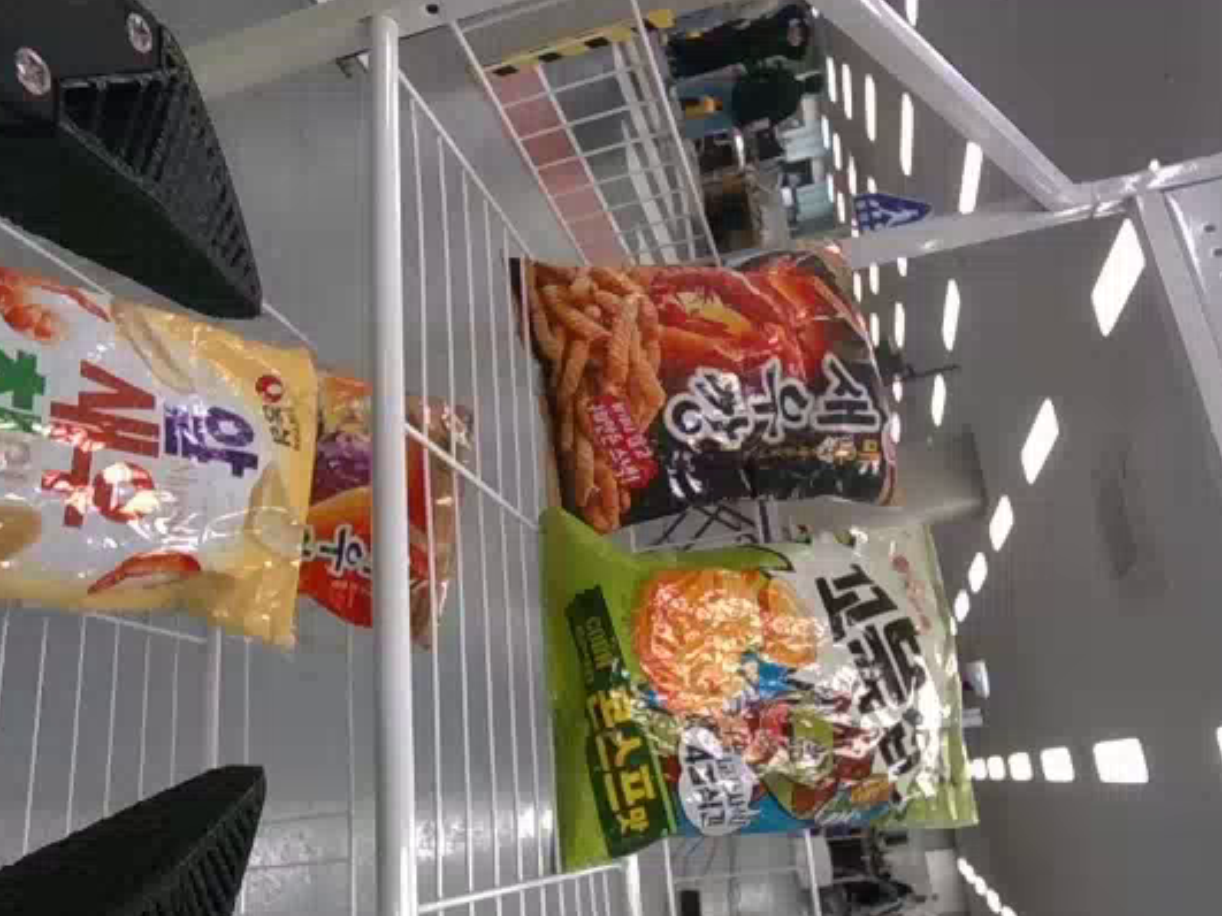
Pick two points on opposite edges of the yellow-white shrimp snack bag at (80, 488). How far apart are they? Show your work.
True size ≈ 16.1 cm
Edges: (67, 609), (103, 294)
Size in pixels = sqrt((103 - 67)^2 + (609 - 294)^2) = 317 px
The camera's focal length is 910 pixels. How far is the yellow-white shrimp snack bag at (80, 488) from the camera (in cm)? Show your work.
Depth = focal length * true size / size in pixels = 910 * 16.1 / 317 = 46.2 cm
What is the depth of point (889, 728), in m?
0.452
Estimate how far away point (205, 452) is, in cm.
47.1
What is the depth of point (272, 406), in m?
0.521
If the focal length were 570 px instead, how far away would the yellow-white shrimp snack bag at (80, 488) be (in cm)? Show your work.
Depth = focal length * true size / size in pixels = 570 * 16.1 / 317 = 28.9 cm
